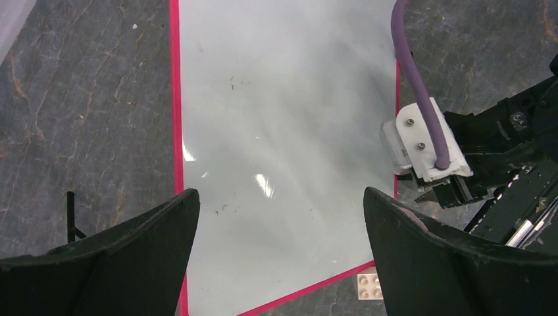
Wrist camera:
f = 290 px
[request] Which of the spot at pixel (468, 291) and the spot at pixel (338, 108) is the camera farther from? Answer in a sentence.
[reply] The spot at pixel (338, 108) is the farther one.
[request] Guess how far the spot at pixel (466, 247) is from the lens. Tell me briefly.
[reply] About 7 cm from the camera.
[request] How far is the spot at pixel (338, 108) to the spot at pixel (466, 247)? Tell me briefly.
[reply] About 23 cm.
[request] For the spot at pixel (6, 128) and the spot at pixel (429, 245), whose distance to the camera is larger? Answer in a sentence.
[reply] I think the spot at pixel (6, 128).
